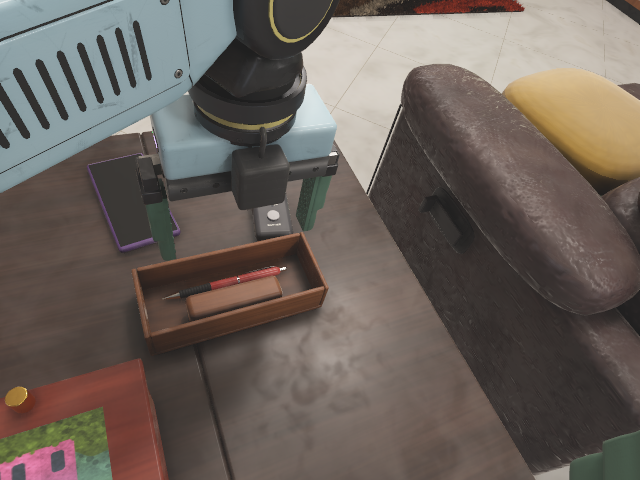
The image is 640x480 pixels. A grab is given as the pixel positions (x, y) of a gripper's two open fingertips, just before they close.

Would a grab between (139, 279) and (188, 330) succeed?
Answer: No

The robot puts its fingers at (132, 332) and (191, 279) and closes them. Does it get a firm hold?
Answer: No

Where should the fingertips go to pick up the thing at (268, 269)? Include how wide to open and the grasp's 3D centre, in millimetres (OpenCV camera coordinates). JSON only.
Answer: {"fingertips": [[121, 304], [203, 303]], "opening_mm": 81, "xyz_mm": [-165, 68, 462]}

